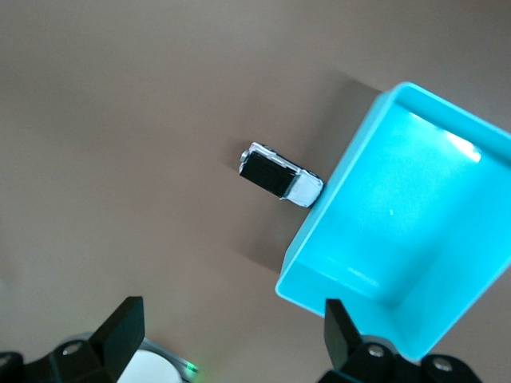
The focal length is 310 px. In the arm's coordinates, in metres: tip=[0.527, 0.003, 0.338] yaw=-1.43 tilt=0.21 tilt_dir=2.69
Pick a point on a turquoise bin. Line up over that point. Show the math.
Turquoise bin: at (403, 238)
Spot straight below the gripper: (272, 175)
Error right in the picture ≈ 0.211 m
Error up in the picture ≈ -0.113 m
Picture right, in the arm's axes = (cos(yaw), sin(yaw)) = (cos(-1.43), sin(-1.43)) = (0.140, -0.990)
Picture up, in the arm's axes = (-sin(yaw), cos(yaw)) = (0.990, 0.140)
Move = error right · picture right + error up · picture up = 0.211 · (0.140, -0.990) + (-0.113) · (0.990, 0.140) = (-0.082, -0.225) m
Goal = tip + move = (0.527, 0.003) + (-0.082, -0.225) = (0.445, -0.222) m
Distance to move = √((-0.082)² + (-0.225)²) = 0.239 m
Already lined up (within 0.02 m)? 0.239 ≥ 0.02, so no
